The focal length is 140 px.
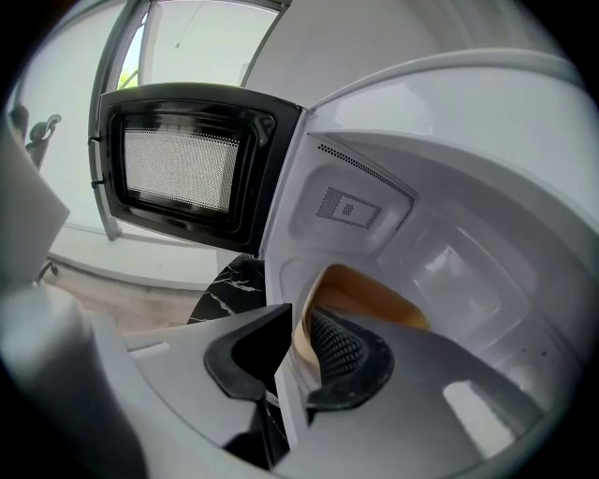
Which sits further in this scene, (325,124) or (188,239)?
(188,239)

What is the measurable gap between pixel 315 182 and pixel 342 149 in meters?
0.063

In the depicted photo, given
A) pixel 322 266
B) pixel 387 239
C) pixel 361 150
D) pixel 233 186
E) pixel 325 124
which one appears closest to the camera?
pixel 325 124

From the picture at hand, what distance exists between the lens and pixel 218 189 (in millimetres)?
186

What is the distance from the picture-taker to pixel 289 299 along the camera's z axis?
177 mm

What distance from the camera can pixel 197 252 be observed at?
866 mm

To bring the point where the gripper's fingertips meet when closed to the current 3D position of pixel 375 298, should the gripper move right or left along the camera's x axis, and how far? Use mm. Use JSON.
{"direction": "right", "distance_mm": 93}

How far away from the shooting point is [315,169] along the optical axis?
16.8 cm

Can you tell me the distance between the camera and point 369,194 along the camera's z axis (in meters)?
0.238

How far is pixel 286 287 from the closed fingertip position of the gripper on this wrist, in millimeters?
85

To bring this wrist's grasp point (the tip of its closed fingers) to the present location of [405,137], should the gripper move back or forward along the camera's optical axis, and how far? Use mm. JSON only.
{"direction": "back", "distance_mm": 70}

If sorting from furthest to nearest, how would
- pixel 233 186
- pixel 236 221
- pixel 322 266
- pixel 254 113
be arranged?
pixel 322 266, pixel 236 221, pixel 233 186, pixel 254 113

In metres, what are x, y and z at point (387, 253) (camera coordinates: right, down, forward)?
(0.206, 0.042, 0.305)

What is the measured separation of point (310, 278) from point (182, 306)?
92.1 centimetres

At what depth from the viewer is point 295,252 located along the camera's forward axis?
236mm

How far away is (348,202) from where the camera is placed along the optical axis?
241 mm

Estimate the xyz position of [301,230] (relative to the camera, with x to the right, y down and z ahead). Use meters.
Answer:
(0.001, -0.009, 0.240)

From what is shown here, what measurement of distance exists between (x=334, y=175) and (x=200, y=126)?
0.194m

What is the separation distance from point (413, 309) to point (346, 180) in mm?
204

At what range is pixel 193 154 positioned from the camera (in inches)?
5.95

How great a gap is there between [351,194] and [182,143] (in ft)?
0.885

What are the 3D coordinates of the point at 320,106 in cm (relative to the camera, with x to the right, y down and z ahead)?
(1.9, -13.2, 11.4)

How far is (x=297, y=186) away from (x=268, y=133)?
7.4cm

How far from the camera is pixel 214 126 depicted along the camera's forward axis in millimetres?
132

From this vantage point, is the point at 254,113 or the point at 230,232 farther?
the point at 230,232

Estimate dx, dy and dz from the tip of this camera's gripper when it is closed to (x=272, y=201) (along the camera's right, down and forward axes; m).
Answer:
(-0.033, -0.101, 0.087)

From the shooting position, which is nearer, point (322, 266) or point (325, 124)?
point (325, 124)
